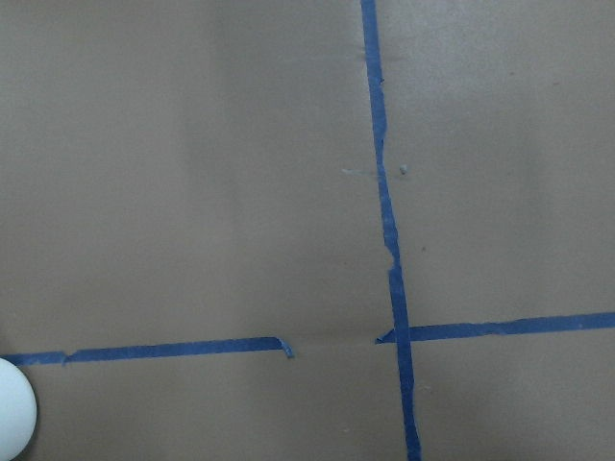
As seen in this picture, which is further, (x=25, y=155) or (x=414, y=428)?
(x=25, y=155)

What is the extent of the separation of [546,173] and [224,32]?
0.827 feet

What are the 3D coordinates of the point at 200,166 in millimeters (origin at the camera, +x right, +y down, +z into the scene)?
(-83, -48, 340)

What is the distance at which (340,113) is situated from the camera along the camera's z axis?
31.9 centimetres

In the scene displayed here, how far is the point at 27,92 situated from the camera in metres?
0.371

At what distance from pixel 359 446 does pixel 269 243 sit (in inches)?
6.19

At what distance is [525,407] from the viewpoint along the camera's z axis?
293mm

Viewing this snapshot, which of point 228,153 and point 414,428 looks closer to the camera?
point 414,428

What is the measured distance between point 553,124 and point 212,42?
25.0 cm

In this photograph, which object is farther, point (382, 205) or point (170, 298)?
point (170, 298)

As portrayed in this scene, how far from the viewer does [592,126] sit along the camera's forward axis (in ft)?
0.944

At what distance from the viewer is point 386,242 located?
312 millimetres

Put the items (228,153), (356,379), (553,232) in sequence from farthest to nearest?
(228,153) → (356,379) → (553,232)

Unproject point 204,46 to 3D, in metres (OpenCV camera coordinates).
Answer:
(-0.080, -0.140, 0.341)

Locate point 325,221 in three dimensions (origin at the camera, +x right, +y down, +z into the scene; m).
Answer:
(0.012, -0.006, 0.320)

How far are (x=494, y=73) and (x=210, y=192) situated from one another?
217 mm

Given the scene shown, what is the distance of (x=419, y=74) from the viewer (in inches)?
12.18

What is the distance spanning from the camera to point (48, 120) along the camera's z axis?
366mm

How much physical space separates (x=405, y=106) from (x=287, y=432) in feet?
0.816

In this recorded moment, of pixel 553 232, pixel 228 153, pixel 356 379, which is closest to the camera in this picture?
pixel 553 232

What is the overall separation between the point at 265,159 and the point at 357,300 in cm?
12.3

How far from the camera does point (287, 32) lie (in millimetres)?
328

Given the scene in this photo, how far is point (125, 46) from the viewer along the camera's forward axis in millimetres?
354
